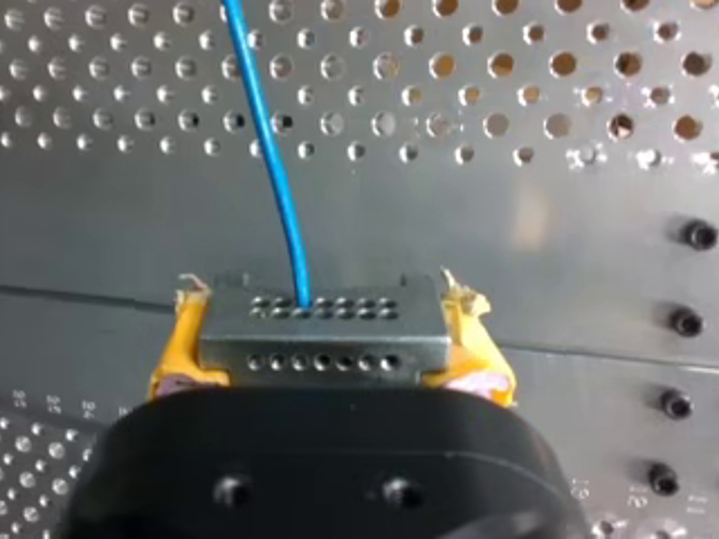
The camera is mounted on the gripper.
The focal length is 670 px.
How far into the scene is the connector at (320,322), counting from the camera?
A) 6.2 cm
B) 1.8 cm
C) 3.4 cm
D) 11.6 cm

D) 11.6 cm

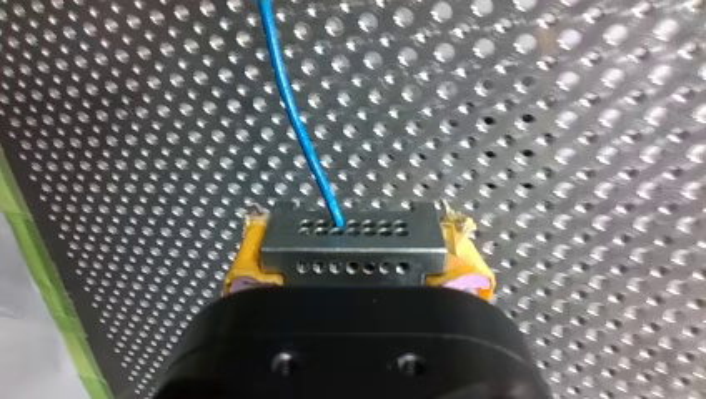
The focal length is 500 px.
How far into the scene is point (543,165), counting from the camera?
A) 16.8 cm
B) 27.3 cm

B) 27.3 cm

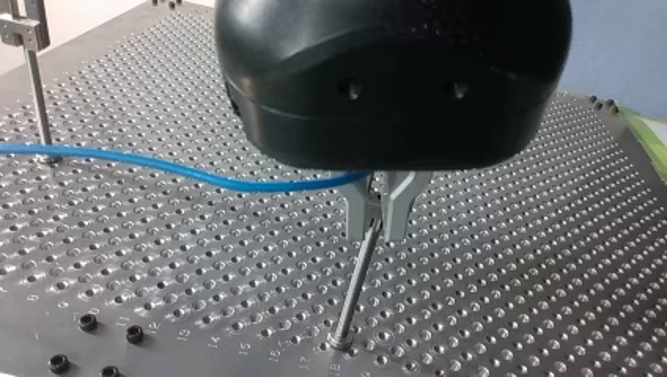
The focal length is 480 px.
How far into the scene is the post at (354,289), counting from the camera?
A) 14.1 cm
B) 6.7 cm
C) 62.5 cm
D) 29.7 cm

D) 29.7 cm

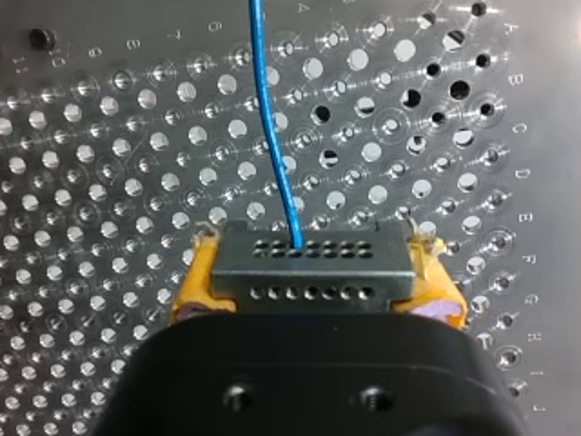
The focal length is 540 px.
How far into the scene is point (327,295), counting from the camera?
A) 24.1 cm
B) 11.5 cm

B) 11.5 cm

